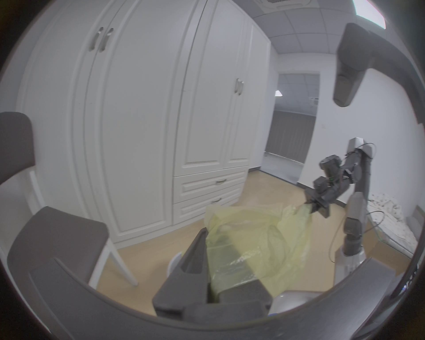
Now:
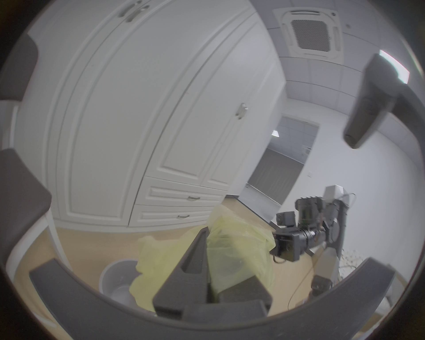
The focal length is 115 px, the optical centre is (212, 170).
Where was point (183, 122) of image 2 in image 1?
[190, 118]
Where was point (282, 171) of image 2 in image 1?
[296, 130]
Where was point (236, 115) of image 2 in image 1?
[236, 92]
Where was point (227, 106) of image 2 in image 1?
[223, 87]
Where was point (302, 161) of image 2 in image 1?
[313, 114]
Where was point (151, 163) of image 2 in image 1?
[175, 164]
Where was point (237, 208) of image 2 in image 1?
[262, 178]
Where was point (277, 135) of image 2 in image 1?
[281, 95]
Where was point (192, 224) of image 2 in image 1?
[226, 204]
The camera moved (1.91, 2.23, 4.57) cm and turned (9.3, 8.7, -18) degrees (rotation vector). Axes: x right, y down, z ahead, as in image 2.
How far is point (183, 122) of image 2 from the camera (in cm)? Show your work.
Same point in image 1: (190, 118)
Lens distortion: small
With the camera's turn undone = (190, 118) rotated by (-9.3, -8.7, 18) degrees = (188, 131)
Disparity in y = 131 - 122 = 9 px, too small to triangulate
Depth by eye ≈ 51.7 cm
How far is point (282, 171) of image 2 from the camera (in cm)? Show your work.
Same point in image 1: (296, 130)
Lens distortion: too large to triangulate
Depth by eye ≈ 592.4 cm
